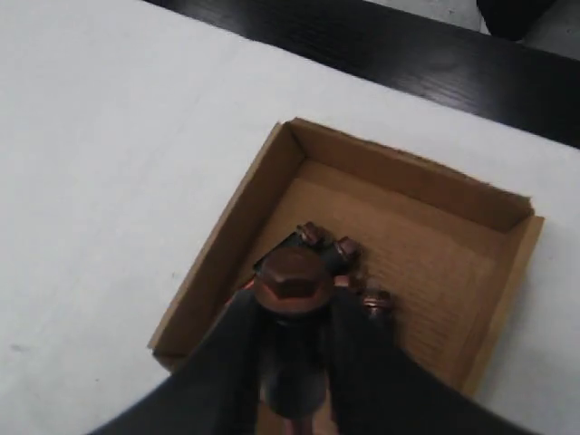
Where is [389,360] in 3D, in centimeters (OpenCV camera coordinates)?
(1.8, 2.9, 8.1)

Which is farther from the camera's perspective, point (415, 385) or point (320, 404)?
point (320, 404)

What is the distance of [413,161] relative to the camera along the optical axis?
24.9 centimetres

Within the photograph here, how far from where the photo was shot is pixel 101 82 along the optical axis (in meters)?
0.394

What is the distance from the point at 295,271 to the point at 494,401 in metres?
0.180

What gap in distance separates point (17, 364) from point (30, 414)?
0.118 ft

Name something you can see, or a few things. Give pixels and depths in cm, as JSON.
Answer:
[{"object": "box", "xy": [407, 173], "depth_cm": 26.0}]

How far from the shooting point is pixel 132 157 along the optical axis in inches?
13.88

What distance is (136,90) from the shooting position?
14.94 inches

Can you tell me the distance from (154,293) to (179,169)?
0.304 feet

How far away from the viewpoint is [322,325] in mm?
109

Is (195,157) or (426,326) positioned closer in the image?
(426,326)

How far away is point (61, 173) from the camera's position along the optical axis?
0.365 meters

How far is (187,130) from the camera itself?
349 mm

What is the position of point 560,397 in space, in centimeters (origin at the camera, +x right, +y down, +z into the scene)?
(13.4, 9.9, 22.2)

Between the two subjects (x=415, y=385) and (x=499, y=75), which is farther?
(x=499, y=75)

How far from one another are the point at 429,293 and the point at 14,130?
0.372m

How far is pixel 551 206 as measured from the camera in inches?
10.12
